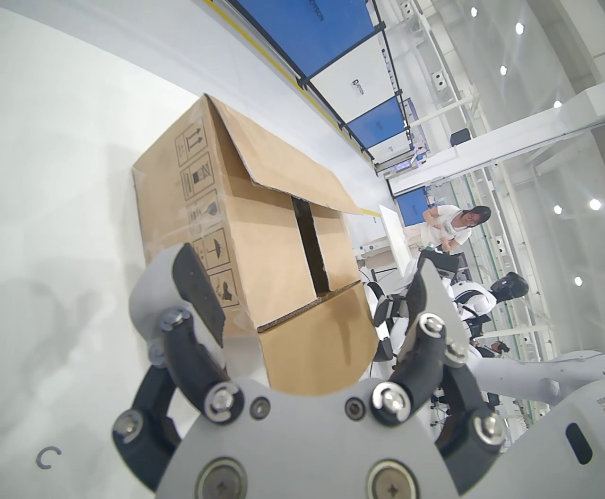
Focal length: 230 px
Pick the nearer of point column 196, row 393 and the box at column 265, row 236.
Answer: Point column 196, row 393.
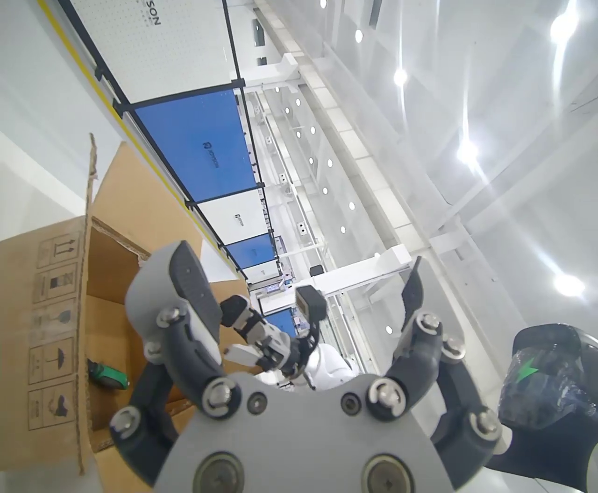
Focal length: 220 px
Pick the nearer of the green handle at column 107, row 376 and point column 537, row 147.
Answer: The green handle at column 107, row 376.
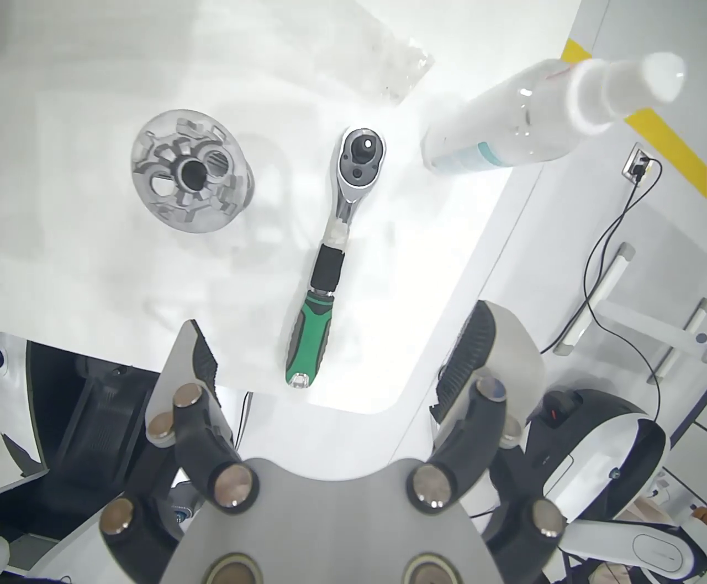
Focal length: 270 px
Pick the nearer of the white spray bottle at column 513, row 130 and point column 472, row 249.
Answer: The white spray bottle at column 513, row 130.
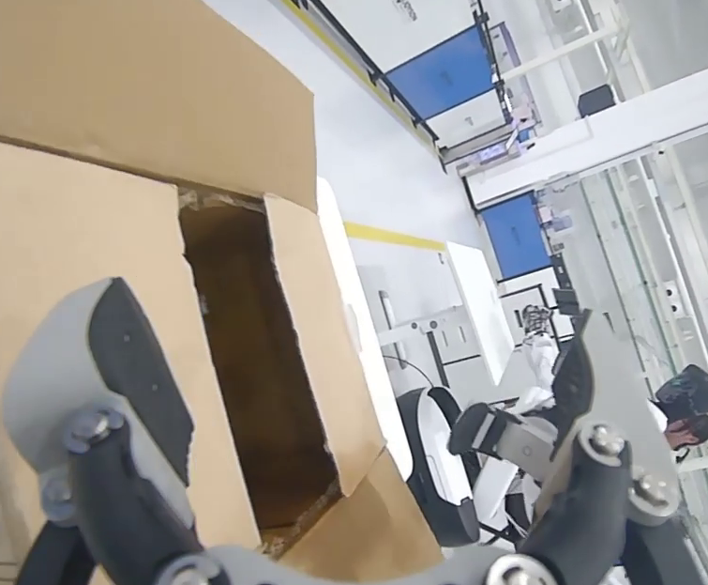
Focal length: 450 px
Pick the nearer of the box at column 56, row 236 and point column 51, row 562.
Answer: Point column 51, row 562.
